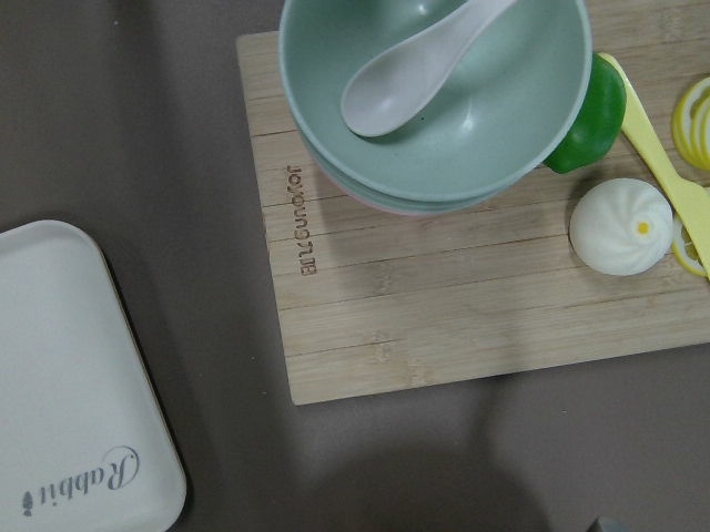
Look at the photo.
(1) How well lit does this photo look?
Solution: It looks rather dim and a little grainy, with soft shadows across the table.
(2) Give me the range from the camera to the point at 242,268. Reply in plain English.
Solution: About 34.5 cm from the camera.
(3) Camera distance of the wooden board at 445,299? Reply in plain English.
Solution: I'd estimate 33.2 cm.
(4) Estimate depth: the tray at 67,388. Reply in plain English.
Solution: About 34.9 cm.
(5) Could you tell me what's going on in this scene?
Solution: A light wooden board rests on a dark brownish-grey surface, holding stacked bowls with a pale spoon in the top one. Beside the bowls are a green pepper-like item, a white bun-shaped object, a yellow knife-like utensil and some yellow-rimmed slices. A white rectangular tray with decorative lettering is partly visible on the left.
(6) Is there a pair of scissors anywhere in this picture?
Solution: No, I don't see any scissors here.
